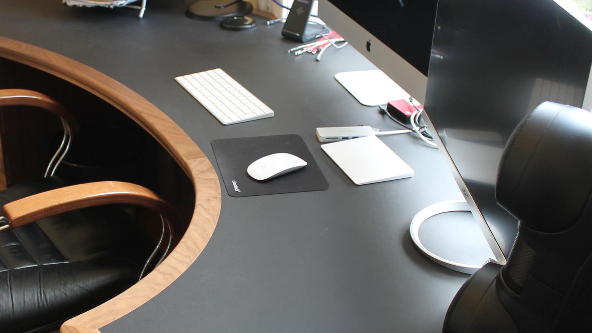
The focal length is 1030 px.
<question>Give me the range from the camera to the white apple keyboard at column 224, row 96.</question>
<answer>7.4 ft</answer>
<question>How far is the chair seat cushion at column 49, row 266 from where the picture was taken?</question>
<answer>6.9 ft</answer>
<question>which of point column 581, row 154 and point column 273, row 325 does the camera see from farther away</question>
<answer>Point column 273, row 325</answer>
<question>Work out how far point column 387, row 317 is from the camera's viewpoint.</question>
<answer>5.3 ft</answer>
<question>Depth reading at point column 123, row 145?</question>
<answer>9.4 ft</answer>
